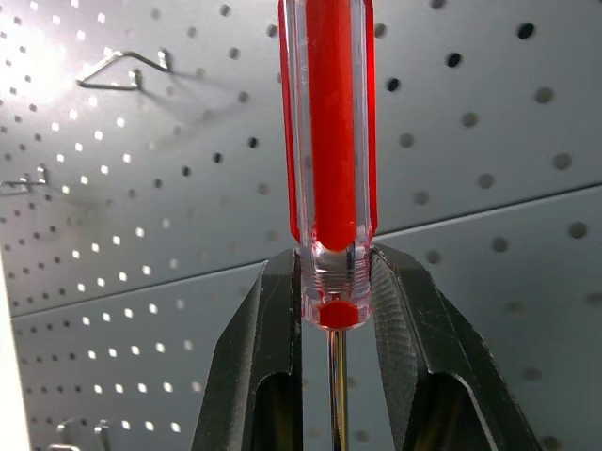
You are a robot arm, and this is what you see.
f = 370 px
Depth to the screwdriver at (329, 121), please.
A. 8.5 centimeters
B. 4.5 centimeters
A.
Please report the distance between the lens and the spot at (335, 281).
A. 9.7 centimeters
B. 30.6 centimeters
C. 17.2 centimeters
A.
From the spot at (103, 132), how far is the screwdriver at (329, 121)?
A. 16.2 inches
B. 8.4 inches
B.
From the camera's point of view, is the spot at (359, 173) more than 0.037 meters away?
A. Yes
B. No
A.
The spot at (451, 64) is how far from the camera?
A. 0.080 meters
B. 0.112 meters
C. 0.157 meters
C.
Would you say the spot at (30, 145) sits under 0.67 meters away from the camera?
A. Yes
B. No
A.
